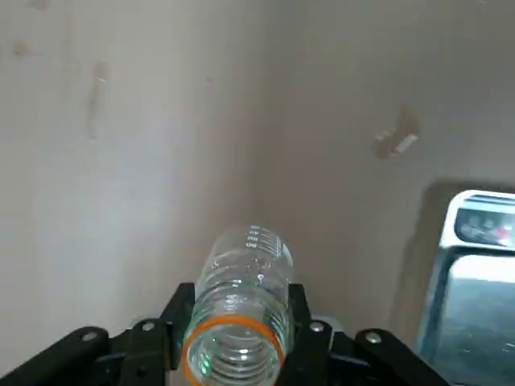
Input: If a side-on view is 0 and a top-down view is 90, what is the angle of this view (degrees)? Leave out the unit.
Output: 78
